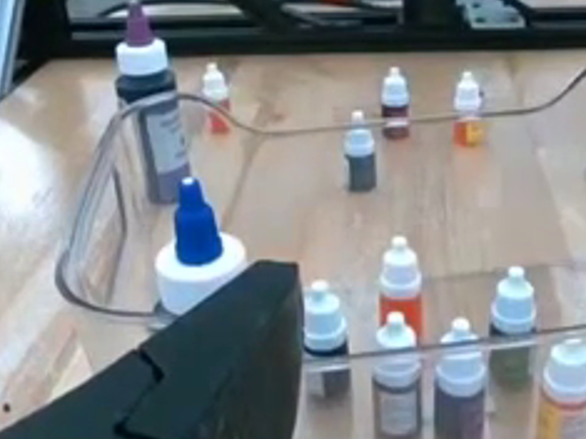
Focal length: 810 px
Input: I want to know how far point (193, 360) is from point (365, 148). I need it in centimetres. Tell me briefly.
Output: They're about 42.5 cm apart.
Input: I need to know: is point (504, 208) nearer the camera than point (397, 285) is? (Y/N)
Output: N
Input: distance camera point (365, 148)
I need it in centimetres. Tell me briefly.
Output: That's 49.2 cm.
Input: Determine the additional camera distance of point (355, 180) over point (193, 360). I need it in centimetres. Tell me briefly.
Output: Roughly 42.3 cm farther from the camera.
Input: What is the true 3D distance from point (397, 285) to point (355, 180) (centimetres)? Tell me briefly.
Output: I get 16.1 cm.
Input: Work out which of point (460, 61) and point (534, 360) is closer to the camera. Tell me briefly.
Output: Point (534, 360) is nearer.
